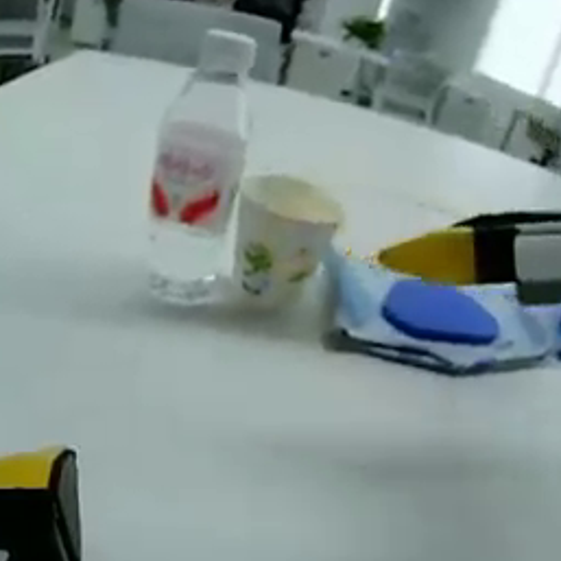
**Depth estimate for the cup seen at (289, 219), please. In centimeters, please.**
Looks like 28.5 cm.

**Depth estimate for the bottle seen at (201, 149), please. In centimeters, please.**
Looks like 25.0 cm.

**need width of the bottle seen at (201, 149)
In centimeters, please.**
Best guess: 5.1 cm.

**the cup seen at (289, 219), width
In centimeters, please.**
Close to 6.0 cm.

